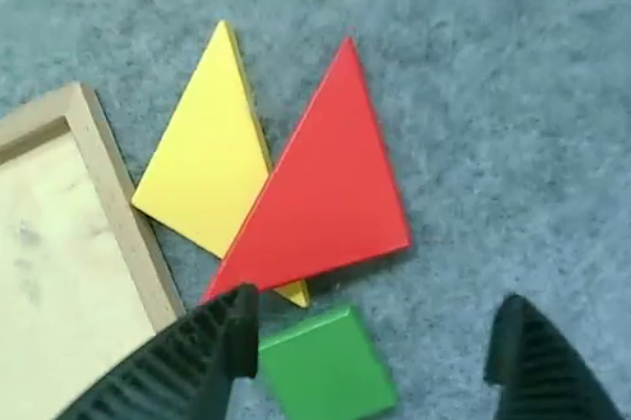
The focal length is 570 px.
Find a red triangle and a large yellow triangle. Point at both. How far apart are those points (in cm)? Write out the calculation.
Red triangle: at (327, 211), depth ≈ 17.6 cm
Large yellow triangle: at (208, 167), depth ≈ 18.5 cm
Offset across the image ≈ 4.0 cm
Depth offset = 18.5 − 17.6 = 0.9 cm
Distance = √(offset across the image² + depth offset²) = √(4.0² + 0.9²) = 4.1 cm
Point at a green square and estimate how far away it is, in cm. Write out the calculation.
Position in the image: (325, 374)
Edges: (277, 397), (373, 352)
Apparent span = √((373 − 277)² + (397 − 352)²) = 106 px
Real span ≈ 3.4 cm
Distance from the camera = focal length × real span / apparent span = 570 × 3.4 / 106 = 18.3 cm
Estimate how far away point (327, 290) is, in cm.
18.7
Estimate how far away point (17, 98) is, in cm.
20.8
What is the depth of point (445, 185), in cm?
17.9
